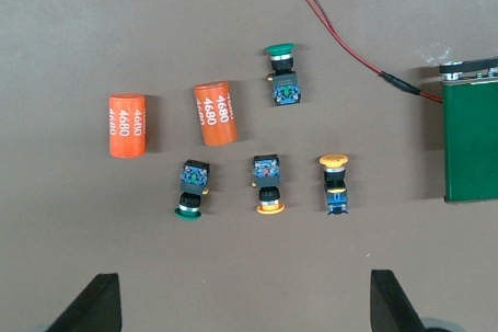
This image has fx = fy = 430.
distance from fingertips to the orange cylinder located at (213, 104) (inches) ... 15.7
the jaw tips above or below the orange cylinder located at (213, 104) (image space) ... below
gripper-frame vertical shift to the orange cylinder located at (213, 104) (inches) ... up by 1.9
